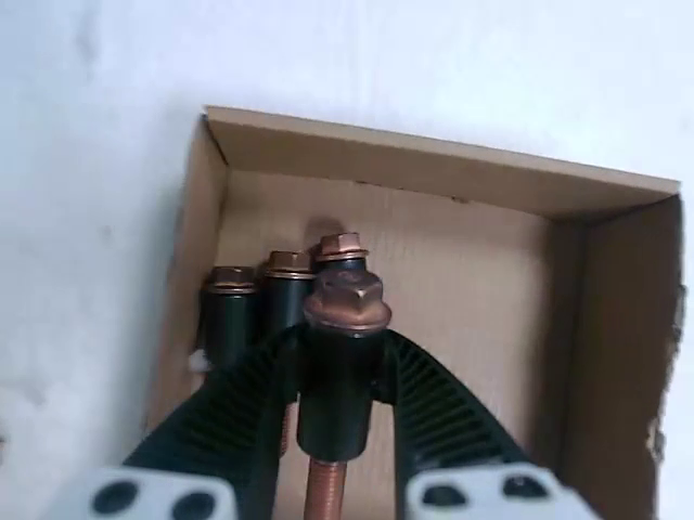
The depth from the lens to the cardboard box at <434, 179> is 6.7 in.
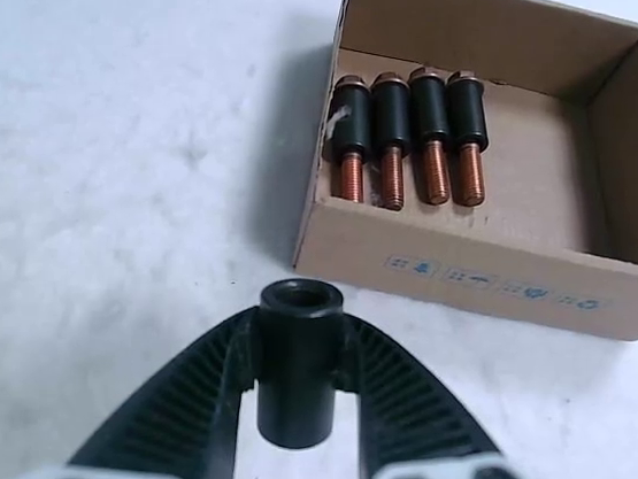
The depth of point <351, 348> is 4.8 in.
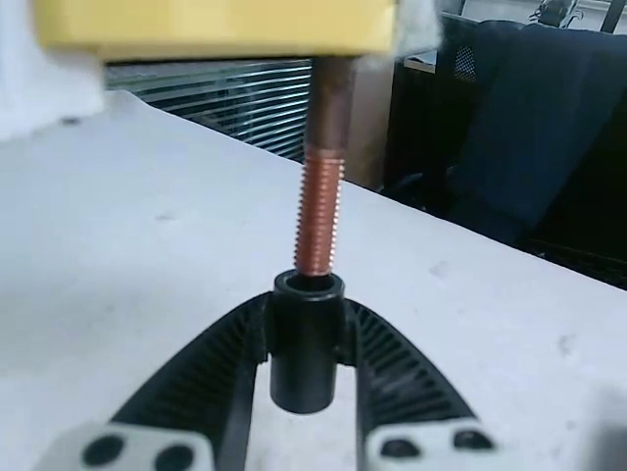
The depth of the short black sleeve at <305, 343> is 4.8 in.
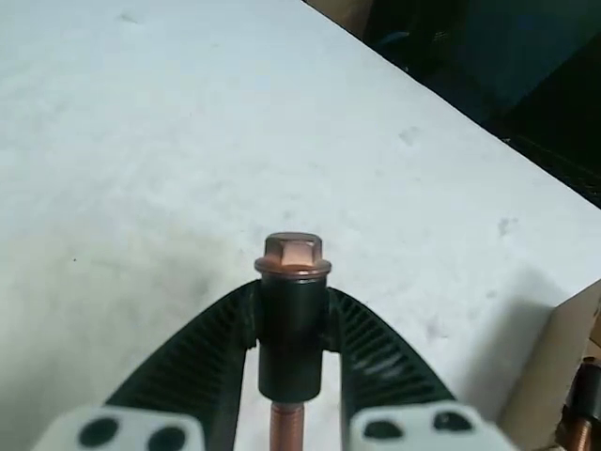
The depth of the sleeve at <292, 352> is 4.8 in.
